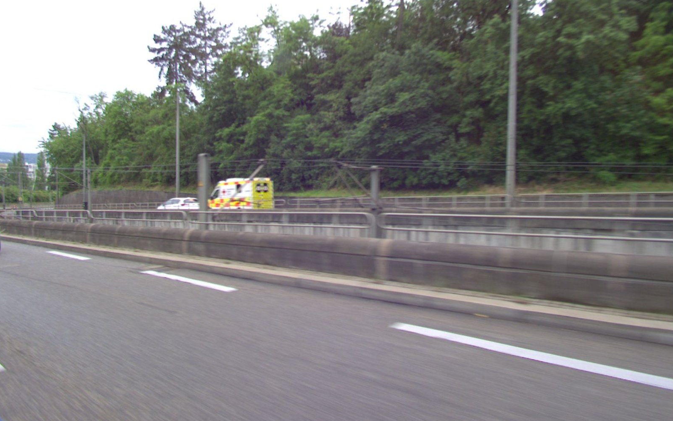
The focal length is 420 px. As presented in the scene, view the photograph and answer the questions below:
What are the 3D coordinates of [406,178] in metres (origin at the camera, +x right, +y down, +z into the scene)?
(4.53, -2.04, 27.86)

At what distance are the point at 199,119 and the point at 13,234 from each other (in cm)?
3391

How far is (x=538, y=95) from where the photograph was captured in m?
22.3

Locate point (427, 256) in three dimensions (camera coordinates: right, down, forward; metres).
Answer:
(1.31, 0.65, 6.24)

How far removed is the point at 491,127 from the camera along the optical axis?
2418 cm

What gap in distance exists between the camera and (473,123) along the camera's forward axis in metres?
27.6

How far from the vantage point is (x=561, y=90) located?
862 inches

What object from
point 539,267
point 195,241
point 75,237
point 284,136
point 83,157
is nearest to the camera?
point 539,267

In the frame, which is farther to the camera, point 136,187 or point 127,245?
point 136,187

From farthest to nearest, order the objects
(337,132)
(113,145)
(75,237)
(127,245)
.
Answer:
(113,145) → (337,132) → (75,237) → (127,245)

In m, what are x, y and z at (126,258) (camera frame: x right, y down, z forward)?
(-5.26, 1.17, 10.28)

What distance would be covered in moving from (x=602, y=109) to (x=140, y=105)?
58.9 m

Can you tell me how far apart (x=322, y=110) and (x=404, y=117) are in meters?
7.84

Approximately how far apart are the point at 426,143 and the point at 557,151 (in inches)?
274

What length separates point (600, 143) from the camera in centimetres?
2173

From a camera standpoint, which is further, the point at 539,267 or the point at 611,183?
the point at 611,183

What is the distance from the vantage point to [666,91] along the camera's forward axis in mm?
20017

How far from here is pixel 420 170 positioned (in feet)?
86.4

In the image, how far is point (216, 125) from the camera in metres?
41.2

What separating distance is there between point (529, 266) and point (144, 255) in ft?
27.1

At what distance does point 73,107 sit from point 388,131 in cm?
6632

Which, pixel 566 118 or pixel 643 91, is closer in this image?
pixel 643 91

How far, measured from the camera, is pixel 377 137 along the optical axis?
2627 cm
